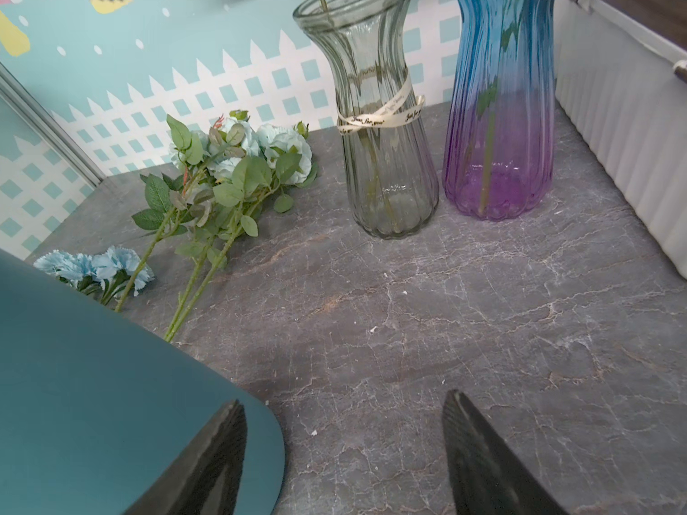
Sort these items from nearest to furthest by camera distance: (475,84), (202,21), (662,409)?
1. (662,409)
2. (475,84)
3. (202,21)

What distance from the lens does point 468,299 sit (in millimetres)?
286

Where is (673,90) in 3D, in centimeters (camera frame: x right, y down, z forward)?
(23.4, -11.0, 21.6)

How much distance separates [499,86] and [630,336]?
207 mm

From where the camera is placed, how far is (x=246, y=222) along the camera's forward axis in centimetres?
38.9

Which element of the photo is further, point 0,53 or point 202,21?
point 0,53

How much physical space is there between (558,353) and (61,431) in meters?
0.297

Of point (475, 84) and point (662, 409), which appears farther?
point (475, 84)

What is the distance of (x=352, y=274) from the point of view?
1.127ft

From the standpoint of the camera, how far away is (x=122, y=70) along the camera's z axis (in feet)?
1.983

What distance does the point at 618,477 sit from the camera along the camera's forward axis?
0.188 m

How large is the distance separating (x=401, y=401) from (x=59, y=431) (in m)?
0.210

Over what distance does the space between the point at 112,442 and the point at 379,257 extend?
10.67 inches

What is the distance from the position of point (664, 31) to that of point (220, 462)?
1.188 feet

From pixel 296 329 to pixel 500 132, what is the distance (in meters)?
0.262

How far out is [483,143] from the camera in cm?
28.4

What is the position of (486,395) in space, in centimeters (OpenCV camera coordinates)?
(10.8, 9.7, 23.4)

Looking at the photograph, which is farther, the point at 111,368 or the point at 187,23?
the point at 187,23

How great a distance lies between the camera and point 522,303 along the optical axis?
270 mm

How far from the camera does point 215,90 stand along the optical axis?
607 mm

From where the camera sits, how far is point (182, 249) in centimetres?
38.5

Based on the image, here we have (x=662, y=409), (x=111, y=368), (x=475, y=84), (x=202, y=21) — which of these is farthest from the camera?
(x=202, y=21)

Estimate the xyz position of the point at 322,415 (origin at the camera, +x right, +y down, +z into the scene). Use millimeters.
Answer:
(-18, 123, 257)
